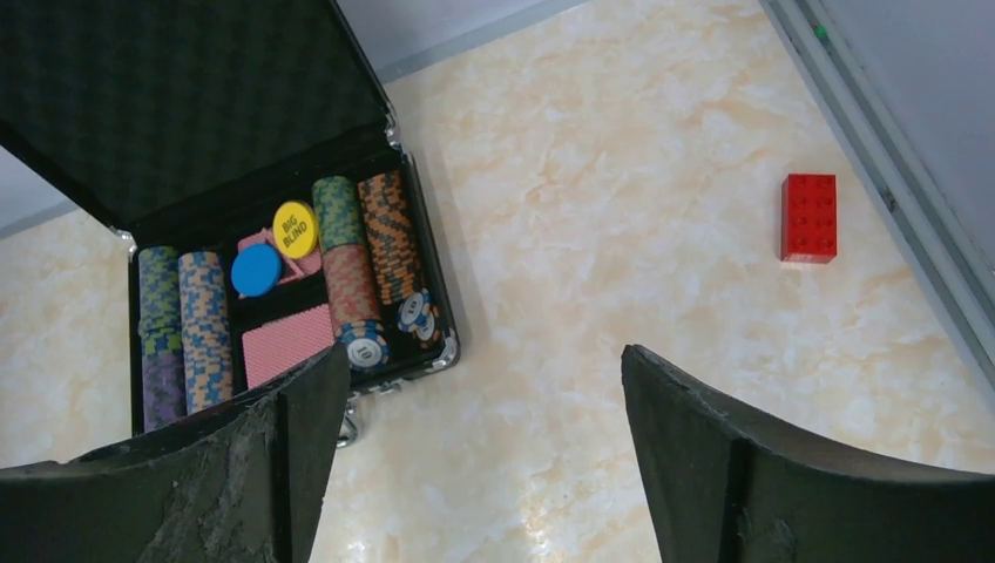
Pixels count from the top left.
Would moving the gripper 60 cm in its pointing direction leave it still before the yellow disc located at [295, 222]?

No.

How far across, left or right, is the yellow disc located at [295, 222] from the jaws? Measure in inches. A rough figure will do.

Left 7 in.

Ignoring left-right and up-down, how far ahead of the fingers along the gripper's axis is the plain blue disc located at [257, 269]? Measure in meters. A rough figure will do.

0.23 m.

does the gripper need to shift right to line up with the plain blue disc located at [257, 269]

No.

